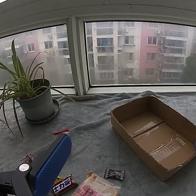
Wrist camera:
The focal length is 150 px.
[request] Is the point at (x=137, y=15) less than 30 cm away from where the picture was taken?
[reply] No.
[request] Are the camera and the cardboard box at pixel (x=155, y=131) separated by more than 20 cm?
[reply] Yes.
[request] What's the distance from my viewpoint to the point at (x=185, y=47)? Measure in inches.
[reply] 20.0 in.
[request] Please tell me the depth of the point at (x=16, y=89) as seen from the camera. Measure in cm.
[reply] Roughly 47.0 cm.
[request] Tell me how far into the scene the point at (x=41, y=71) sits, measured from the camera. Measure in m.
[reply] Somewhere near 0.647 m.
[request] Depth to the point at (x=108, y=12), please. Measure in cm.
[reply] Looks like 42.7 cm.
